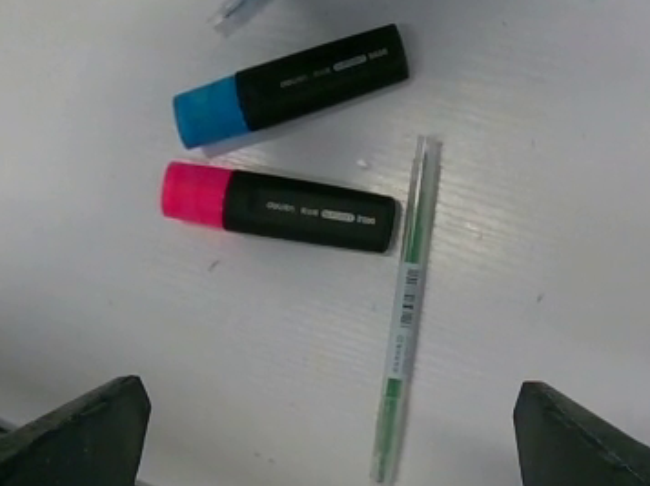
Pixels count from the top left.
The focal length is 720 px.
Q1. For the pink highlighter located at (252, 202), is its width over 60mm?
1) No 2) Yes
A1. 1

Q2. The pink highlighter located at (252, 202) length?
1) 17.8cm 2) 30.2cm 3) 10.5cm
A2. 3

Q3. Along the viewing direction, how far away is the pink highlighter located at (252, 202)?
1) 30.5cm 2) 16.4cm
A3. 1

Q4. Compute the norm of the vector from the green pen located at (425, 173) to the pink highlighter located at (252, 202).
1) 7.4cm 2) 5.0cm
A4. 1

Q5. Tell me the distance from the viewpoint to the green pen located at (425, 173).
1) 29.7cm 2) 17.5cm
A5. 1

